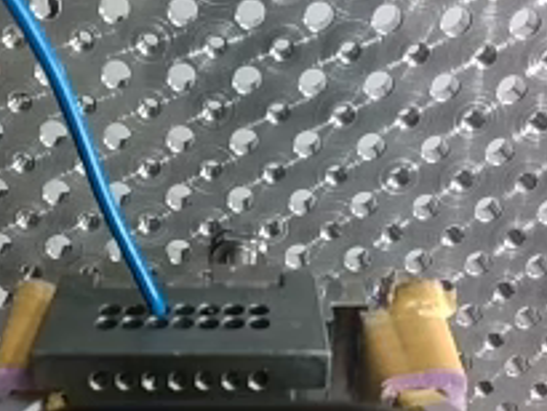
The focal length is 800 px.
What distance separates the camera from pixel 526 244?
0.27m

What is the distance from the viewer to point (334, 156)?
0.833 ft

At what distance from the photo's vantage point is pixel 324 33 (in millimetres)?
237

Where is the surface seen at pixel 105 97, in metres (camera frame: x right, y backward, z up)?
(-0.051, -0.242, 0.033)

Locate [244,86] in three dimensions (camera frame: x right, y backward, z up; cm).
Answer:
(-0.9, -24.3, 3.6)

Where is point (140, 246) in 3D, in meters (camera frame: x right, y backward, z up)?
(-0.044, -0.264, -0.014)

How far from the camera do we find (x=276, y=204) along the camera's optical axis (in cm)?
26.0

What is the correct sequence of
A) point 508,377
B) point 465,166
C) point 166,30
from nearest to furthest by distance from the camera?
point 166,30
point 465,166
point 508,377

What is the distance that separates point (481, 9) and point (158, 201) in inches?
4.48

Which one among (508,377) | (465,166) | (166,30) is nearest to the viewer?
(166,30)

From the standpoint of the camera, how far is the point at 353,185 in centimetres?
25.8

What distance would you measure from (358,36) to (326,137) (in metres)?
0.03

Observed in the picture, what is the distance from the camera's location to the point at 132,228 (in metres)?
0.26

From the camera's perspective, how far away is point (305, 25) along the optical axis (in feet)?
0.77

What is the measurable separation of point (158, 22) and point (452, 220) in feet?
0.37

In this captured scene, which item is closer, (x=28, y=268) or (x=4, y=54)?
(x=4, y=54)

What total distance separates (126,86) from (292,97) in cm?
5.0

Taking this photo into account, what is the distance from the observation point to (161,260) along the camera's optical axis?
0.27m

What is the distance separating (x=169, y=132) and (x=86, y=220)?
0.136 feet

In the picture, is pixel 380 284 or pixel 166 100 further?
pixel 380 284

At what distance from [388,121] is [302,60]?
33 millimetres

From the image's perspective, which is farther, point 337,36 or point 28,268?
point 28,268

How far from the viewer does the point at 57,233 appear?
0.26 m
